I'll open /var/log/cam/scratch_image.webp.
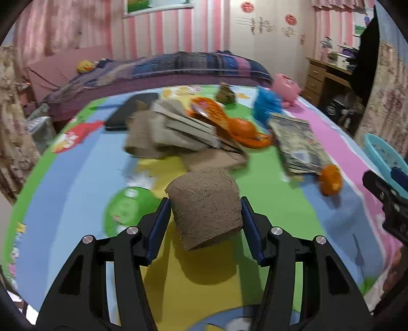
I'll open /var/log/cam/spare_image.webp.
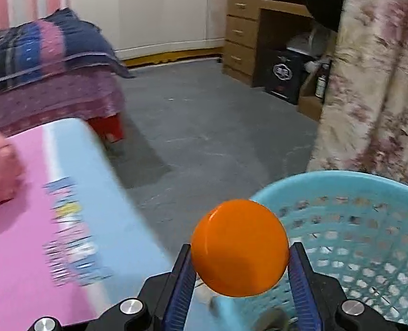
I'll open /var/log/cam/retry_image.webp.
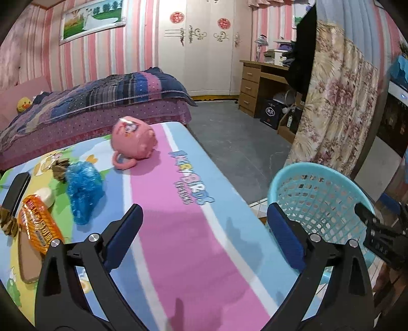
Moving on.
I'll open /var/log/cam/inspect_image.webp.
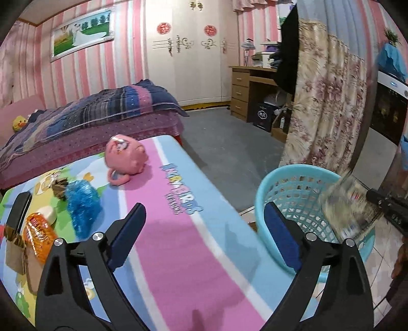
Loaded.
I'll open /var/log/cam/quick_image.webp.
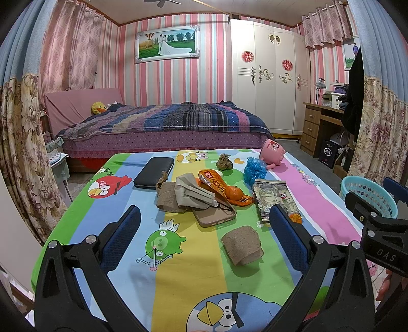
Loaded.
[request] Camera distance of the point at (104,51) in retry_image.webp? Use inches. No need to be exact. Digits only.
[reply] 71
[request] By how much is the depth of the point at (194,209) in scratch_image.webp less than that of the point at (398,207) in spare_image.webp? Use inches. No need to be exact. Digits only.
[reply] 6
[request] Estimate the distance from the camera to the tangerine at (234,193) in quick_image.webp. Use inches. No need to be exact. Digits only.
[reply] 13
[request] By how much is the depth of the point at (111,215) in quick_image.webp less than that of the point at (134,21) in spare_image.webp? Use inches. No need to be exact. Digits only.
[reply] 75
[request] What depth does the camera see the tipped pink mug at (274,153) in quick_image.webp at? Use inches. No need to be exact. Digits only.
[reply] 18
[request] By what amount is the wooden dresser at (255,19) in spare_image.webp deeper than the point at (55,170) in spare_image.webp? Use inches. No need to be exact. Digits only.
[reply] 57
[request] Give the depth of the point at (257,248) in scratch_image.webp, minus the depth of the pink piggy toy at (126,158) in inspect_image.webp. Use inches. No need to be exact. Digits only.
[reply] -8
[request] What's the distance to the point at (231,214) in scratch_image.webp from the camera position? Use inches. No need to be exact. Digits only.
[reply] 4
